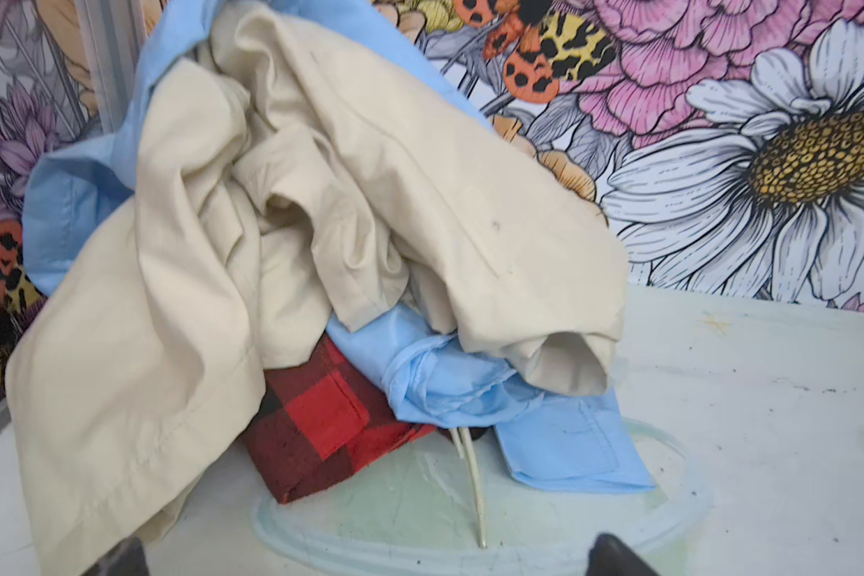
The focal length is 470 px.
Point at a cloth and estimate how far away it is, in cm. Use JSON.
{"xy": [324, 187], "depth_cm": 22.9}
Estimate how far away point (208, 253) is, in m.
0.213
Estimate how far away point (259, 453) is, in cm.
24.0
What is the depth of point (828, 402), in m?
0.356
